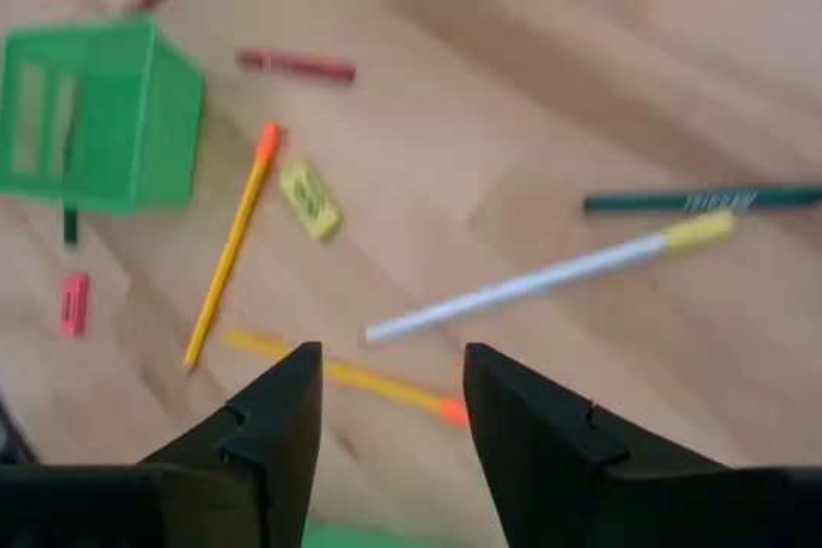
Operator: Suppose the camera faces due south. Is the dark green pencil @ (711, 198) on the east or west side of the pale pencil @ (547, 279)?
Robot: west
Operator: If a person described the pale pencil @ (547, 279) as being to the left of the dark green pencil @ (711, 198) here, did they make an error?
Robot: no
